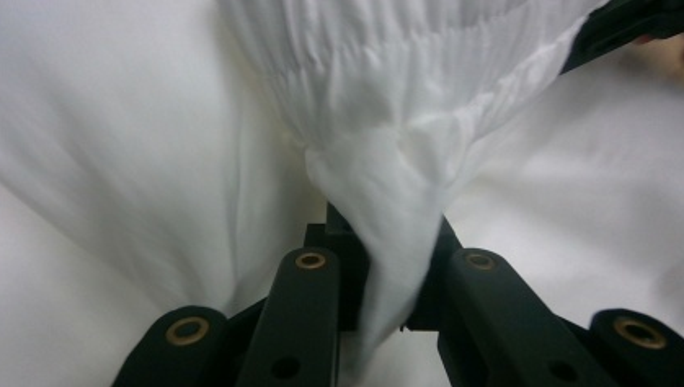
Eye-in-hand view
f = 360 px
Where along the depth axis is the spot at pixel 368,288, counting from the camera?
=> 84 mm
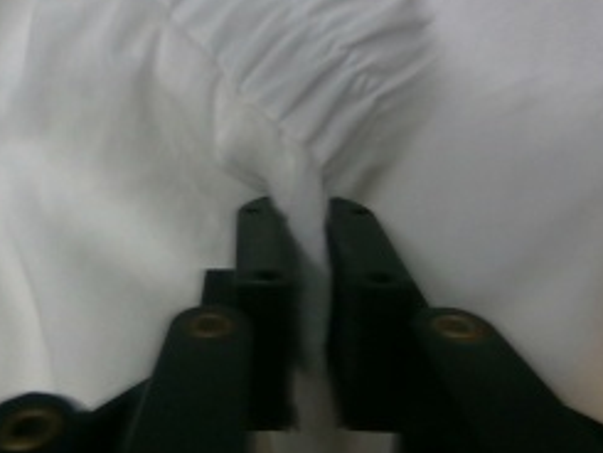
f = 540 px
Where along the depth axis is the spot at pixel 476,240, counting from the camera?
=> 131 mm
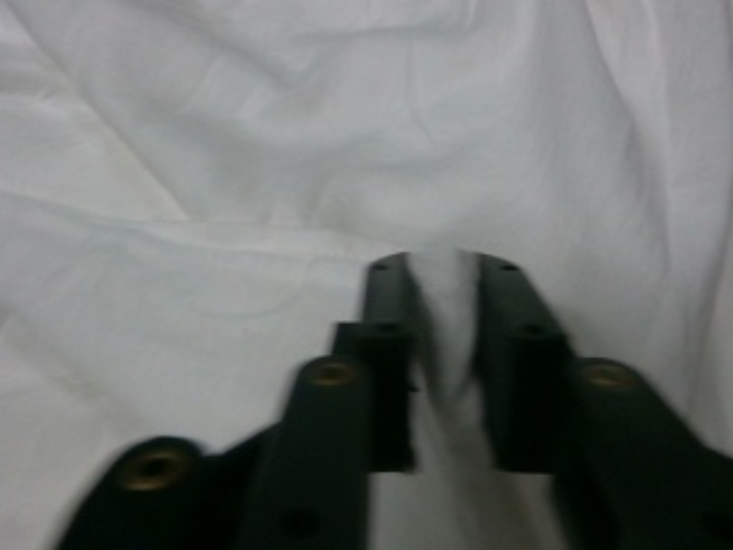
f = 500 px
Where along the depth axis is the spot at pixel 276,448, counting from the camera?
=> 61 mm
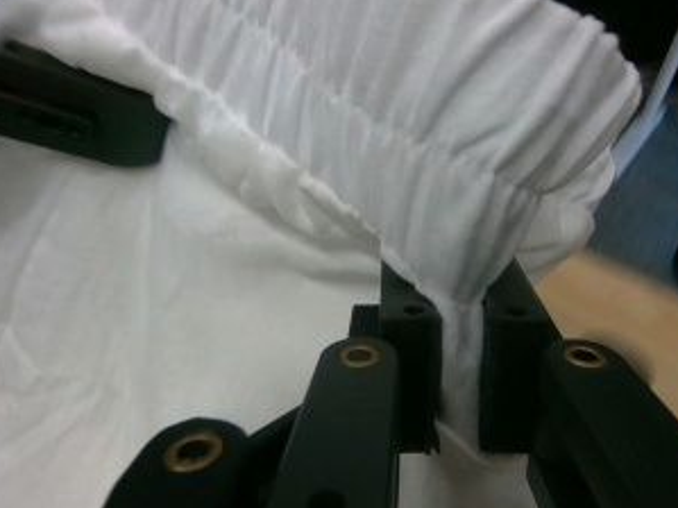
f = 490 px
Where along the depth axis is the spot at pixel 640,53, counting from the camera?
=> 1649 mm
